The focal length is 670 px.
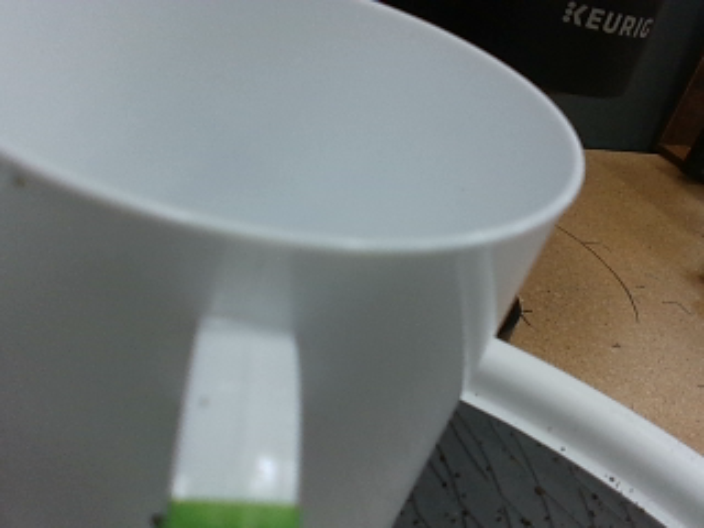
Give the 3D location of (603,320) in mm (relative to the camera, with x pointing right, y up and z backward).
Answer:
(199, -47, -559)

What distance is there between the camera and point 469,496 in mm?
141

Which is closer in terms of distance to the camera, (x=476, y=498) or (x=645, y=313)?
(x=476, y=498)

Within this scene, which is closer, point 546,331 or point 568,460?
point 568,460

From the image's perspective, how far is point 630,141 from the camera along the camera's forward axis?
3.209 ft

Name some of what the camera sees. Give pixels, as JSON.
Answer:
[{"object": "cup", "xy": [287, 133]}]

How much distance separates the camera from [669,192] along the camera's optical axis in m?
0.86

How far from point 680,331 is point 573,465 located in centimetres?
47.8

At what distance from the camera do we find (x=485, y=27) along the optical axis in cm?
34.7

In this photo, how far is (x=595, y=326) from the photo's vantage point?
0.55m

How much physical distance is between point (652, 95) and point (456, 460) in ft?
3.05

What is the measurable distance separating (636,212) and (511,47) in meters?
0.50

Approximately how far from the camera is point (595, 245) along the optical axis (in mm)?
678

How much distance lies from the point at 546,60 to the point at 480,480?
0.26 meters

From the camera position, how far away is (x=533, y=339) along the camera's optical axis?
0.51 meters

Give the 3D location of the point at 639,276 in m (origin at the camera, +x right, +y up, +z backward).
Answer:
(0.262, -0.012, -0.644)

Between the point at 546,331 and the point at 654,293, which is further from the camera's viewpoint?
the point at 654,293

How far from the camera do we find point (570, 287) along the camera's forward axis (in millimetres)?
593
